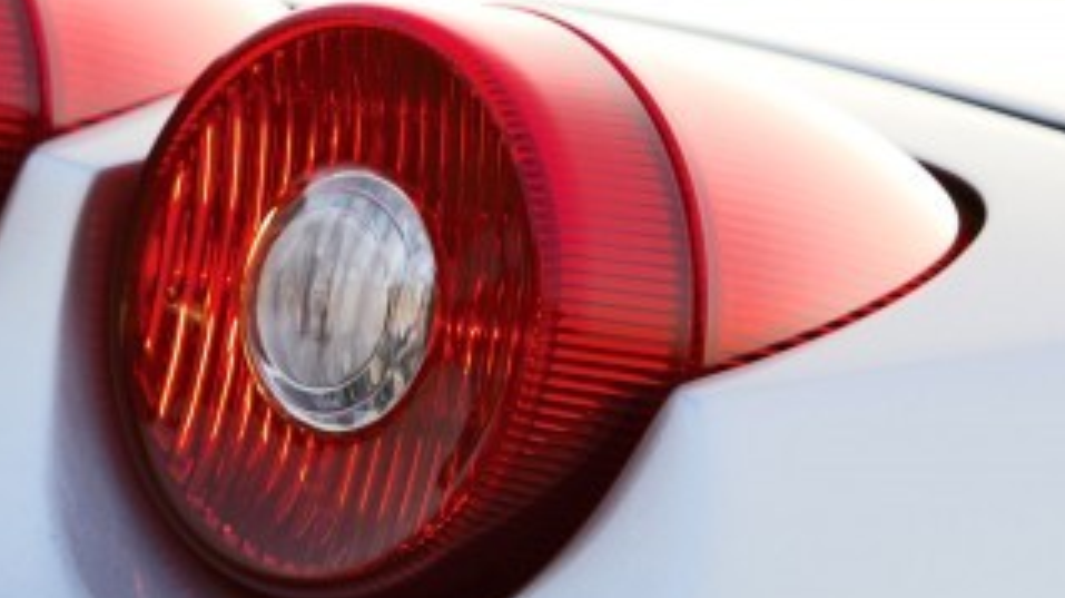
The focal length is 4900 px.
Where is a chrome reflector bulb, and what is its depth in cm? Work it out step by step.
Location: (342, 299)
Opposite edges: (328, 432), (355, 168)
Size in the image = sqrt((355 - 328)**2 + (432 - 168)**2) = 265 px
Real size ~ 6.0 cm
Distance from the camera = focal length * real size / size in the image = 4900 * 6.0 / 265 = 110.9 cm
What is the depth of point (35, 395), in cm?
116.3
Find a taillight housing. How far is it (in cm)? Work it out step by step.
Location: (469, 282)
Opposite edges: (121, 395), (889, 148)
Size in the image = sqrt((889 - 121)**2 + (395 - 148)**2) = 807 px
Real size ~ 18.4 cm
Distance from the camera = focal length * real size / size in the image = 4900 * 18.4 / 807 = 111.7 cm
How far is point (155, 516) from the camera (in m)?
1.151
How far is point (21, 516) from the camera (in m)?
1.147
